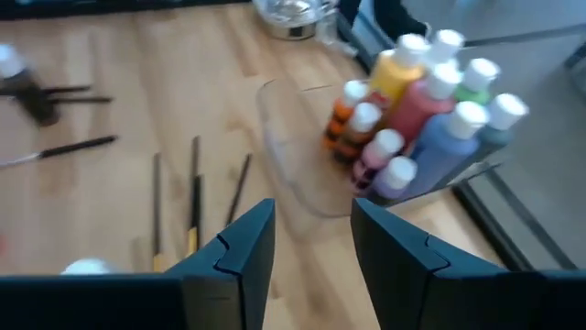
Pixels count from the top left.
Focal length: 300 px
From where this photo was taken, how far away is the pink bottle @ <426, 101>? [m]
About 0.29 m.
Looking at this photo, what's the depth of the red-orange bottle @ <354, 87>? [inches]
Around 14 in.
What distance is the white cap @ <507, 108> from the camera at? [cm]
Roughly 27 cm from the viewpoint.
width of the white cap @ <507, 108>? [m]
Looks like 0.04 m.
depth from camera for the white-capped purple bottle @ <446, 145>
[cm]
It's 27 cm away.
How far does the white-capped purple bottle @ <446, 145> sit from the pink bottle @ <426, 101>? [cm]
~5 cm
